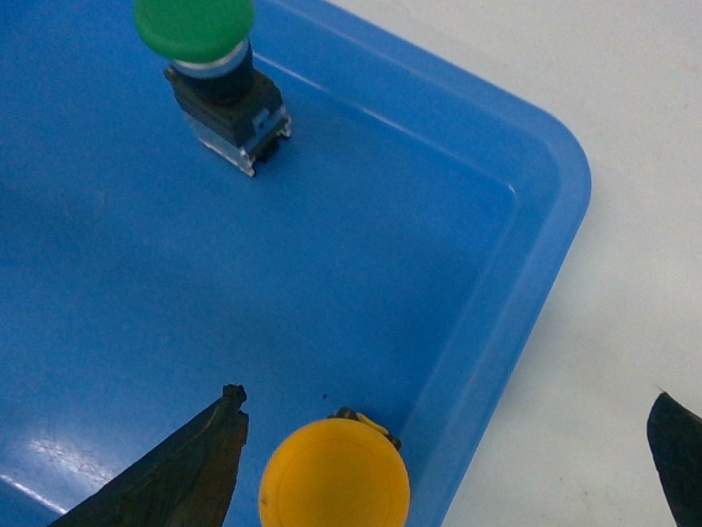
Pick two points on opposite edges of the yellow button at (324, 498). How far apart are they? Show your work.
Real span ≈ 3.7 cm
Edges: (260, 498), (409, 498)
Span in pixels = 409 - 260 = 149 px
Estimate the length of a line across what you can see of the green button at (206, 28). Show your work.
Real span ≈ 3.4 cm
Edges: (137, 28), (250, 28)
Span in pixels = 250 - 137 = 113 px
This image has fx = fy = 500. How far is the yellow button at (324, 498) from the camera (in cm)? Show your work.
Depth = focal length × real span / span in pixels = 500 × 3.7 / 149 = 12.4 cm
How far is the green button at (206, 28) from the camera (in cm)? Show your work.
Depth = focal length × real span / span in pixels = 500 × 3.4 / 113 = 15.0 cm
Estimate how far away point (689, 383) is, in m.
0.217
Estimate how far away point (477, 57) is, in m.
0.249
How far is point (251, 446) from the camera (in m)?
0.197
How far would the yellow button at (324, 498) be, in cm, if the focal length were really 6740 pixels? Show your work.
Depth = focal length × real span / span in pixels = 6740 × 3.7 / 149 = 167.4 cm
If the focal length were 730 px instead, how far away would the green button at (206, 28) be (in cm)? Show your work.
Depth = focal length × real span / span in pixels = 730 × 3.4 / 113 = 22.0 cm
